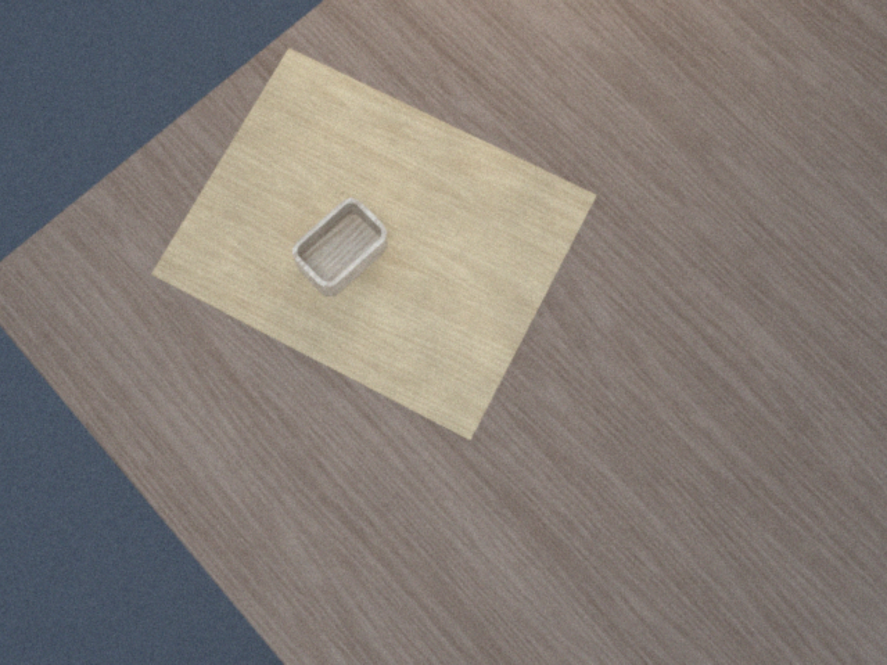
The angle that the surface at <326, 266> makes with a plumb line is 90 degrees.
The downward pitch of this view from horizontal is 76 degrees.
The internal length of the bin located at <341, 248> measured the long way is 0.076 meters.
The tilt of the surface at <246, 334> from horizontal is 1 degree.
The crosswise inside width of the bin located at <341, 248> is 0.048 meters.
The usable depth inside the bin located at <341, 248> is 0.031 meters.
